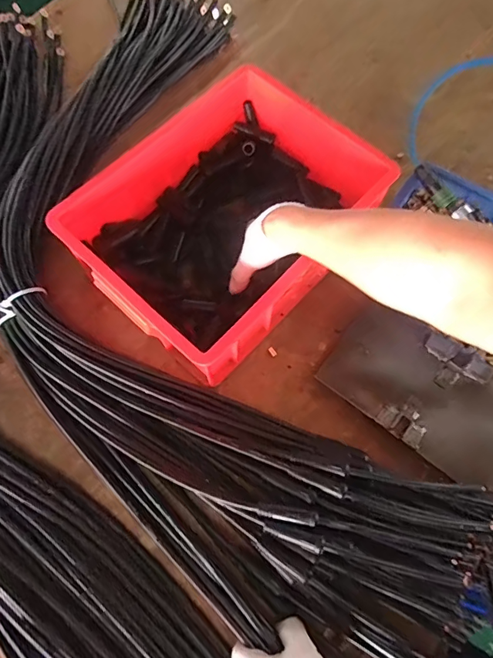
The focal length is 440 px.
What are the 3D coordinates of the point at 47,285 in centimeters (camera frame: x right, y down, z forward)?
(-32.7, -7.1, 73.1)

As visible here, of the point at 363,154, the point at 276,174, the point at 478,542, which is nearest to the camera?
the point at 478,542

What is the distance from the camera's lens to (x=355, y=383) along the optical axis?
0.650 m

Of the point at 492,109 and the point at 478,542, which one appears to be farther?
the point at 492,109

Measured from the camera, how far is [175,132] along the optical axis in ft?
2.367

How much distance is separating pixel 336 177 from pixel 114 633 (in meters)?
0.697

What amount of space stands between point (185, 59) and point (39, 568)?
91.6 cm

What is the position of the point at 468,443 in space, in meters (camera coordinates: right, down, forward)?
(0.308, 0.159, 0.616)

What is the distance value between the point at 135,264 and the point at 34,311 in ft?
0.507

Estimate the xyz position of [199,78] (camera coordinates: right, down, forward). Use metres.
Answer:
(-0.094, -0.496, 0.879)

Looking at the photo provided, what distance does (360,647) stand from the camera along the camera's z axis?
1.709 feet

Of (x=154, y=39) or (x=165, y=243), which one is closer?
(x=165, y=243)

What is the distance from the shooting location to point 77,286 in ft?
2.375

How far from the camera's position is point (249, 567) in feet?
1.816

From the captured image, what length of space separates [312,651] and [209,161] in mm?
677

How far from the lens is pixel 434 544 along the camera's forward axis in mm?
555

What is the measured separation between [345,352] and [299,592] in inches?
12.75

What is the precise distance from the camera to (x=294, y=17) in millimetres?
935

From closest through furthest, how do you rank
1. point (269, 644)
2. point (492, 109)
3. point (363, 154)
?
point (269, 644)
point (363, 154)
point (492, 109)

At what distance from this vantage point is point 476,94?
88.7 cm

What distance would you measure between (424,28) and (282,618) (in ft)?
3.575

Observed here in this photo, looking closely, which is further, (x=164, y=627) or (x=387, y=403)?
(x=387, y=403)

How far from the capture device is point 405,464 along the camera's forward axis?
619 millimetres
